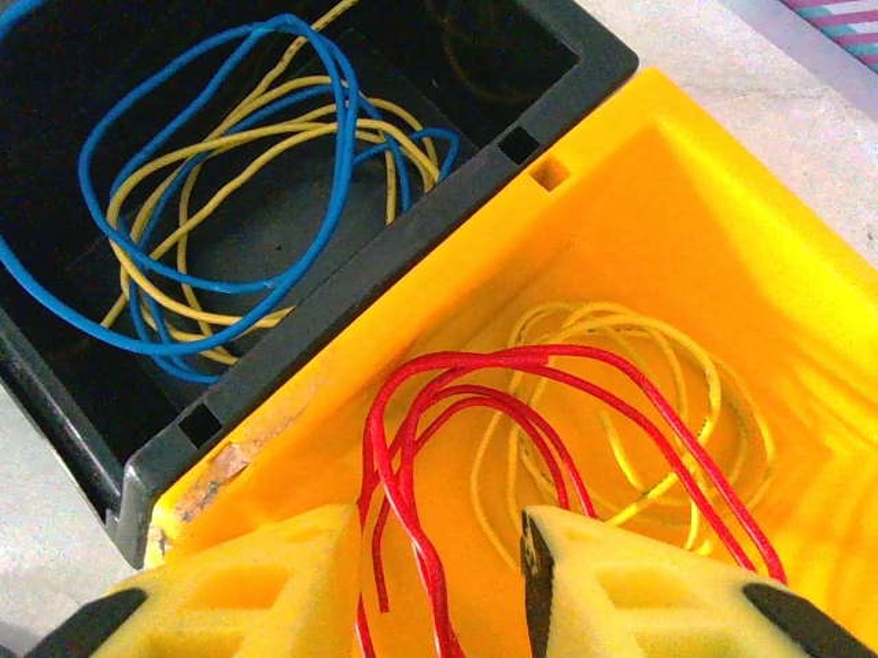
- To remove the part of the yellow plastic bin seen at (648, 213) from the shot by discarding one half, left or right, which half goes?
= right
- Which way does the yellow plastic bin seen at (648, 213) travel if it's shoved outward, away from the photo's middle, left or right?
= right
